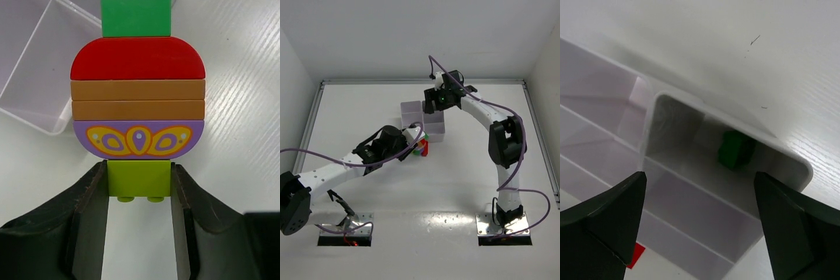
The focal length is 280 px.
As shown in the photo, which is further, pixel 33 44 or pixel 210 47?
pixel 210 47

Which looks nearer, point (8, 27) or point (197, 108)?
point (197, 108)

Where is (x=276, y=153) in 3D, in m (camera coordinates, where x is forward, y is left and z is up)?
(0.247, -0.122, -0.012)

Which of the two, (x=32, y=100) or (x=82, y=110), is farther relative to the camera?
(x=32, y=100)

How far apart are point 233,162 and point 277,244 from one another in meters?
0.235

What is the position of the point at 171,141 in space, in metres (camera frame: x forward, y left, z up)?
(0.135, -0.015, -0.001)

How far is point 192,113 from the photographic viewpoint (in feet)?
0.427

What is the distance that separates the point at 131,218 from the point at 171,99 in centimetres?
17.7

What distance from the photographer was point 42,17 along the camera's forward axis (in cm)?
21.1

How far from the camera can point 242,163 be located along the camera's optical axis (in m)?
0.254

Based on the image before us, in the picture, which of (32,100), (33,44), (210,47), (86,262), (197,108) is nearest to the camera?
(86,262)

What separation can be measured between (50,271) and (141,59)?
94 mm

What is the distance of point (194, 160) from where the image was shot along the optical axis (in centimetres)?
26.5

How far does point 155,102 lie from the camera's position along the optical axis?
0.130 meters

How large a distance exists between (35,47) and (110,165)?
0.131 meters

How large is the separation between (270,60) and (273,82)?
2.1cm

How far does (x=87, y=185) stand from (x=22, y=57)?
14.6cm

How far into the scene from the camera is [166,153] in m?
0.138

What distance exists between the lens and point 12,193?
314 millimetres

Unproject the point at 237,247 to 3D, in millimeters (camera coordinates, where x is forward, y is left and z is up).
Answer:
(44, -15, -17)

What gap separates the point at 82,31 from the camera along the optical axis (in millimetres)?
249

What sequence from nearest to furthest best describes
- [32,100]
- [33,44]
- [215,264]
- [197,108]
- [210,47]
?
[215,264]
[197,108]
[33,44]
[32,100]
[210,47]

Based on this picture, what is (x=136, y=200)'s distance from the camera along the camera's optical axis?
278 millimetres
